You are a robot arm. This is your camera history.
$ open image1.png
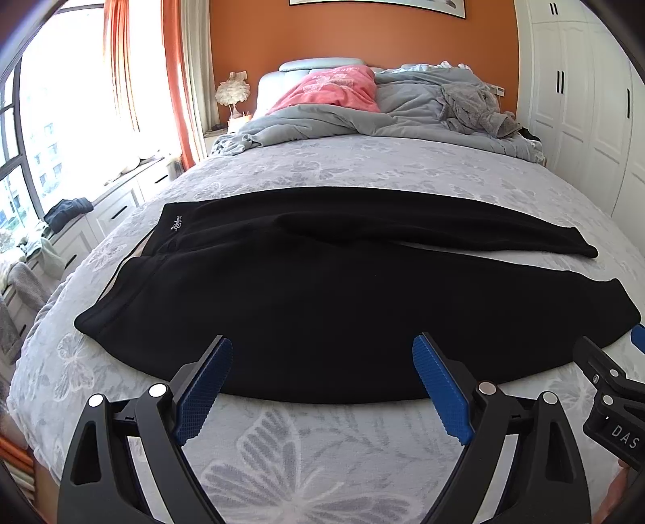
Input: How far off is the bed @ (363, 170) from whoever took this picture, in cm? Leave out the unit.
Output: 59.1
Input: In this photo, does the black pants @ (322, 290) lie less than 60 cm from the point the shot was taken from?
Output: yes
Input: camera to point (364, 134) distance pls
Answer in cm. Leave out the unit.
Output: 98.1
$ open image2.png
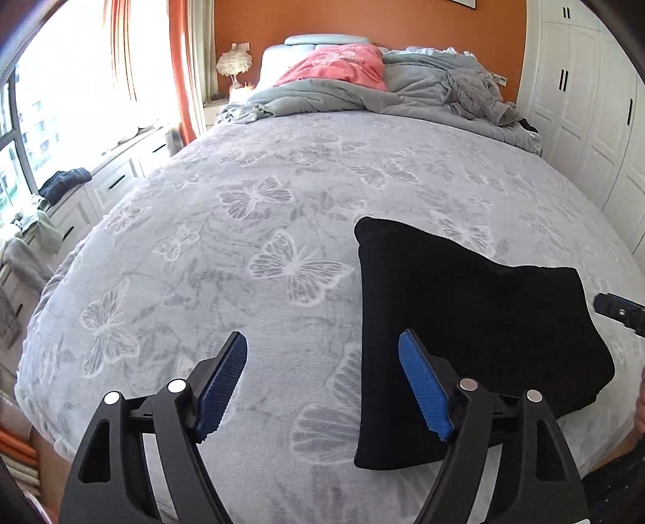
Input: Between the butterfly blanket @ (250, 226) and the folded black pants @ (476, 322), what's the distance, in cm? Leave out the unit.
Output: 29.7
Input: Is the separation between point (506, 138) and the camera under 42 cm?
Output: no
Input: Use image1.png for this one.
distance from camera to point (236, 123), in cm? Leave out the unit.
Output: 151.9
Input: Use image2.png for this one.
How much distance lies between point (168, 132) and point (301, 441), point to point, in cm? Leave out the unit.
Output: 198.9
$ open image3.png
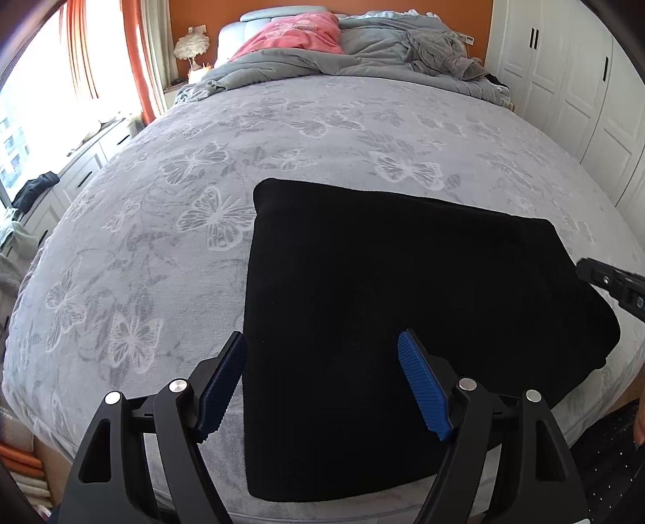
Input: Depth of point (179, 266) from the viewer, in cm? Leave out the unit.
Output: 21.7
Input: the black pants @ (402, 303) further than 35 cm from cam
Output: no
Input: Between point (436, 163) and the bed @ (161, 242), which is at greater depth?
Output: point (436, 163)
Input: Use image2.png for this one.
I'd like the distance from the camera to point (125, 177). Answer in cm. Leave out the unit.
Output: 107.4
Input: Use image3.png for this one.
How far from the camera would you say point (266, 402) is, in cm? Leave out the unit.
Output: 12.4
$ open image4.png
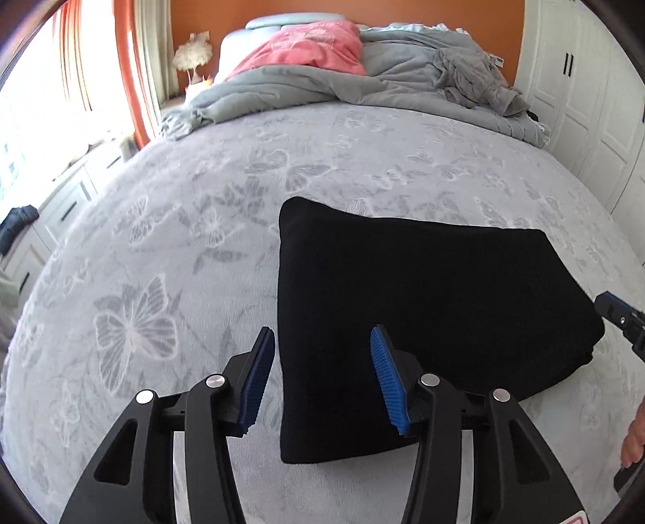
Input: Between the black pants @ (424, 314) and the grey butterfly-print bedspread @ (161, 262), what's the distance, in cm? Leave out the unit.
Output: 28.7
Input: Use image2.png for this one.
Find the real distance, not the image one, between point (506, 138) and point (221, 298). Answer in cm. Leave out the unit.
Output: 146.6
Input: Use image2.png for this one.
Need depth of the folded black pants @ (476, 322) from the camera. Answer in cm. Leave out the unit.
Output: 19.6
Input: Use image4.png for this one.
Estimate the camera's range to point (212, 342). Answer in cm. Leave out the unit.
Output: 20.0
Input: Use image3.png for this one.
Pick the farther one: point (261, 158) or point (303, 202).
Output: point (261, 158)
